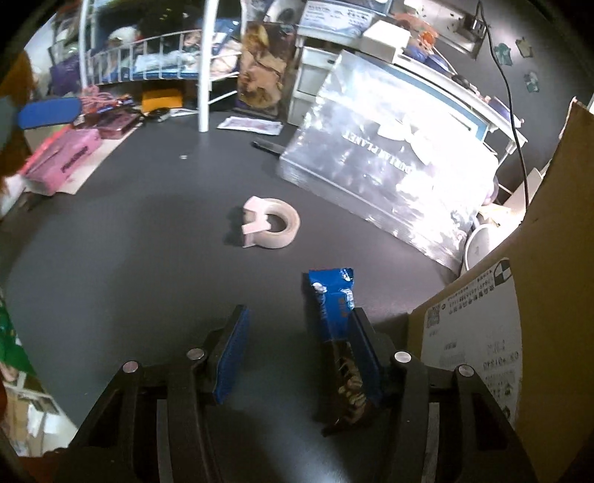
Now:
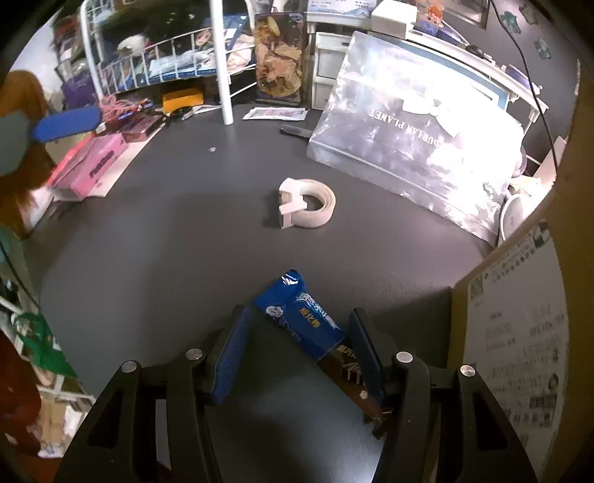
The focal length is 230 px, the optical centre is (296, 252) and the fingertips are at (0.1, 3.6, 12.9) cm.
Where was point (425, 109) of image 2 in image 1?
[401, 135]
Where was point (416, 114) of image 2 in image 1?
[391, 139]
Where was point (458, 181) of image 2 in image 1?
[425, 209]
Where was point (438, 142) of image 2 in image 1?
[410, 169]
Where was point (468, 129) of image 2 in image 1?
[442, 158]
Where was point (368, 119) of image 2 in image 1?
[341, 140]
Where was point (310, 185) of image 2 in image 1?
[275, 205]
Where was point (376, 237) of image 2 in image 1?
[337, 260]
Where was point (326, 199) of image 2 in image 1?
[290, 220]
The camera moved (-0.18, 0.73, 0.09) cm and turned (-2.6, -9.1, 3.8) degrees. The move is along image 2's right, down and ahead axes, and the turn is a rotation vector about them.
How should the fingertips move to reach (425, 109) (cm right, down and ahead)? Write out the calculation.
Match in image 1: (401, 135)
Lens distortion: too large to triangulate
Depth ≈ 17.1 cm
Right of the camera ≈ 13.1 cm
Down from the camera ≈ -14.5 cm
Offset = (right, down, depth) − fingertips = (13.1, -14.5, 17.1) − (0.1, 3.6, 12.9) = (13.0, -18.1, 4.2) cm
Is that point where the fingertips would close? no
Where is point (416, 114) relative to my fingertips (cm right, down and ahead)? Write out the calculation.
Match in image 1: (391, 139)
Lens distortion: too large to triangulate
Depth ≈ 17.6 cm
Right of the camera ≈ 12.1 cm
Down from the camera ≈ -13.9 cm
Offset = (right, down, depth) − fingertips = (12.1, -13.9, 17.6) − (0.1, 3.6, 12.9) = (12.0, -17.5, 4.7) cm
Is that point where the fingertips would close? no
